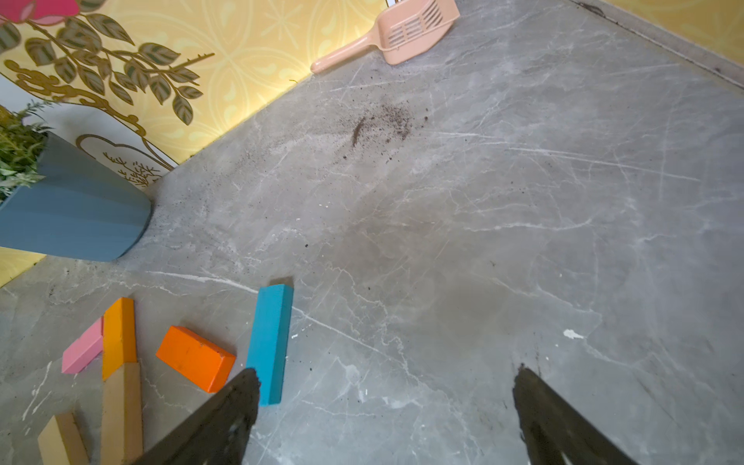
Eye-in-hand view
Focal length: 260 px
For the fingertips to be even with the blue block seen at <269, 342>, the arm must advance 9.7 cm.
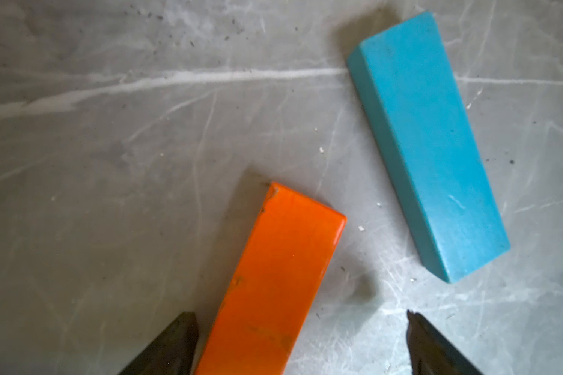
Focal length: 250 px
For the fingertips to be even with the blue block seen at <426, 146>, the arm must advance 2.5 cm.
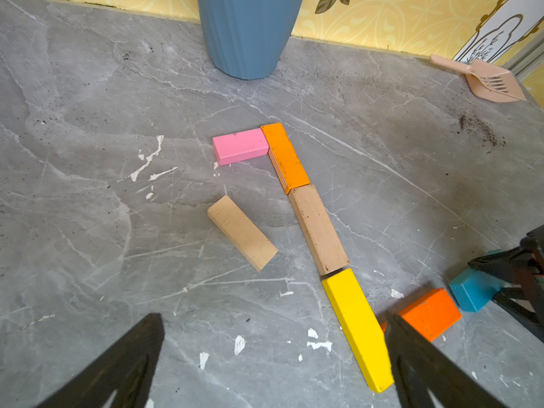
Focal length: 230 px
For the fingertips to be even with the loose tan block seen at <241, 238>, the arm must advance 11.4 cm.
